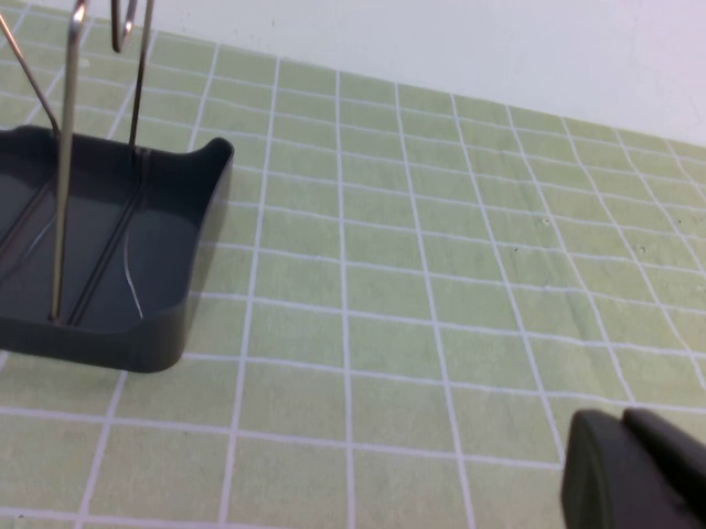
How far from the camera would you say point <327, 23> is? 0.553 m
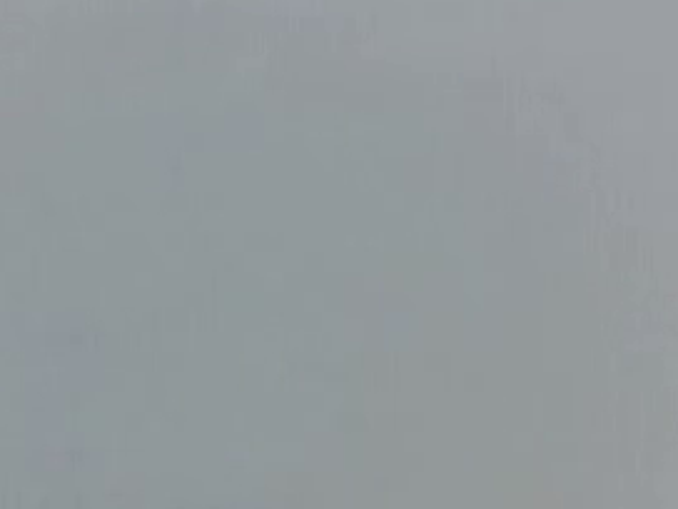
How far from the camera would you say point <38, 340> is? 0.400 m
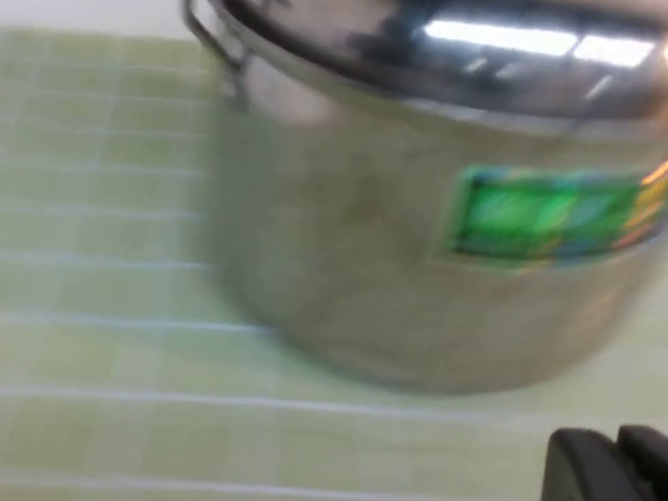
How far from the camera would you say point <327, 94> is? 0.268 m
